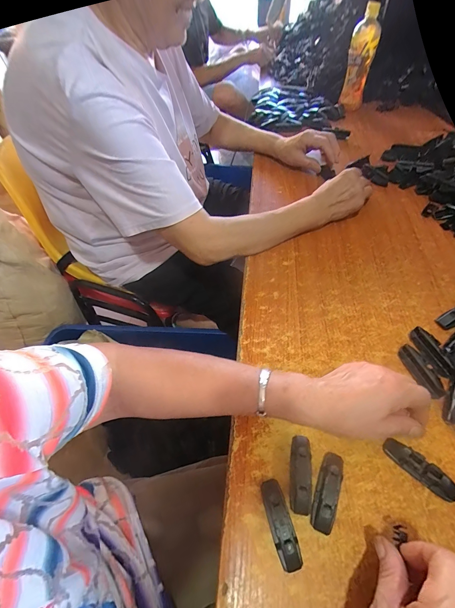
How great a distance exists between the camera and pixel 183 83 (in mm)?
637

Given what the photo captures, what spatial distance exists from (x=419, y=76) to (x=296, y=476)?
1207 mm

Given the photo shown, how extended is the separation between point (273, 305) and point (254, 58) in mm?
1311

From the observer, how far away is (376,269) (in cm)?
48.8

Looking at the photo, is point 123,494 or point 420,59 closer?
point 123,494

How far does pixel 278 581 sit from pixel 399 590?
0.342 feet

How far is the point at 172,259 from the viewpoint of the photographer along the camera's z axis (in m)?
0.645

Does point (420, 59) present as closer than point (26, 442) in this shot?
No

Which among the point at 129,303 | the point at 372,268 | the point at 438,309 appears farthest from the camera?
the point at 129,303

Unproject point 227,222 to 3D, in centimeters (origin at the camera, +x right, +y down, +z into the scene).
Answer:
(0.0, -13.6, 47.8)

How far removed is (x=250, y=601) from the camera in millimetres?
256

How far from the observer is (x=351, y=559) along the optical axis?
0.268 metres

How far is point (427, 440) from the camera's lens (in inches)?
12.83

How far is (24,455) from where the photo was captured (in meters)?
0.203

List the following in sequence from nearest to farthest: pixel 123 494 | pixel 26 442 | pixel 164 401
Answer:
pixel 26 442 → pixel 164 401 → pixel 123 494

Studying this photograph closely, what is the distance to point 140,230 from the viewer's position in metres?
0.500

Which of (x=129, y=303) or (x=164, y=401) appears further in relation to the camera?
(x=129, y=303)

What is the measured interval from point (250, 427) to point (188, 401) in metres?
0.093

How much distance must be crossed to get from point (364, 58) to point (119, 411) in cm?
104.1

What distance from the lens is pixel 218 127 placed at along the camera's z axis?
74.4 centimetres

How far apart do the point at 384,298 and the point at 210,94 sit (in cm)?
116.3

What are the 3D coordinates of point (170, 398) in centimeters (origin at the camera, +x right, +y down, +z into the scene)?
(-6.0, 10.0, 30.3)

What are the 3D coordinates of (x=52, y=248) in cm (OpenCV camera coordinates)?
(-45.7, -14.5, 75.2)
